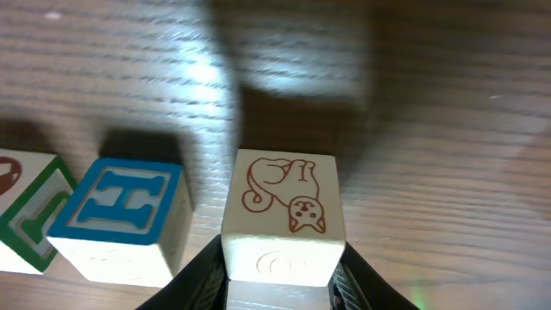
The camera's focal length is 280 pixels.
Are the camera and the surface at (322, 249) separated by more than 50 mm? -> yes
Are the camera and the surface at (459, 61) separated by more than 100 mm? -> no
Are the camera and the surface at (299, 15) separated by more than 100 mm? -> no
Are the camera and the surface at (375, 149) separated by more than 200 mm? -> no
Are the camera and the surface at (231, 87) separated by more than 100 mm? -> no
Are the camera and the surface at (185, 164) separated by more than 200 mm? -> no
